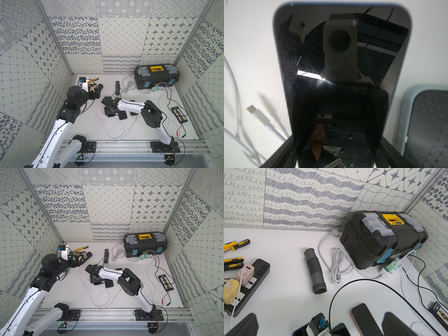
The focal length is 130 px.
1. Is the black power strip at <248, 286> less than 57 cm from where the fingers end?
Yes.
